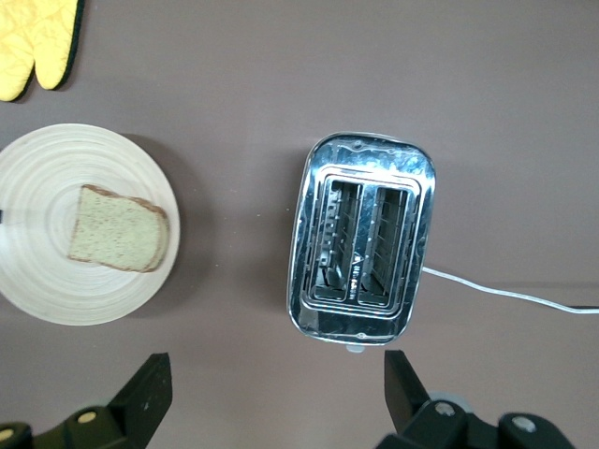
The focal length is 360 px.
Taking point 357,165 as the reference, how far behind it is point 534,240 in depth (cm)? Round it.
20cm
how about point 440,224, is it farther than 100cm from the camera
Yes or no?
no
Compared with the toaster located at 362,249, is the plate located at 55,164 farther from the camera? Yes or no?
yes
